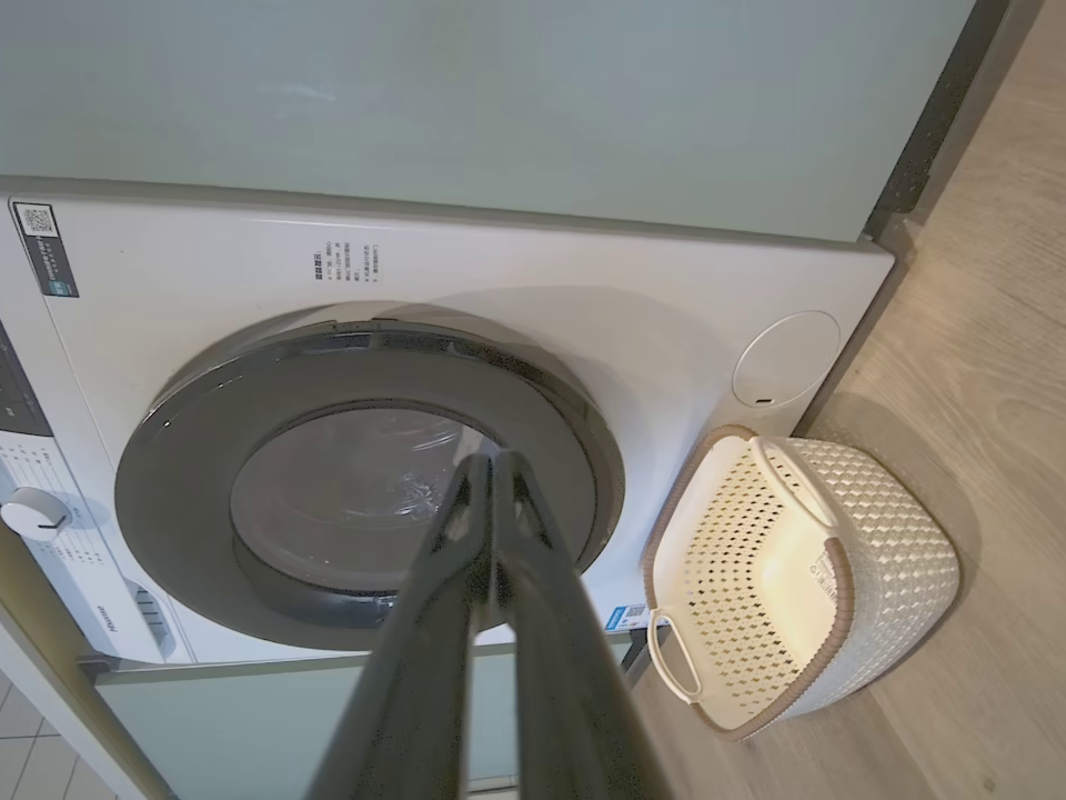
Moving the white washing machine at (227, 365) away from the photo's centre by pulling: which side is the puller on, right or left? left
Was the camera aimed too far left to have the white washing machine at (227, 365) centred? no
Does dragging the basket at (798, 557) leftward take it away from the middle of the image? no
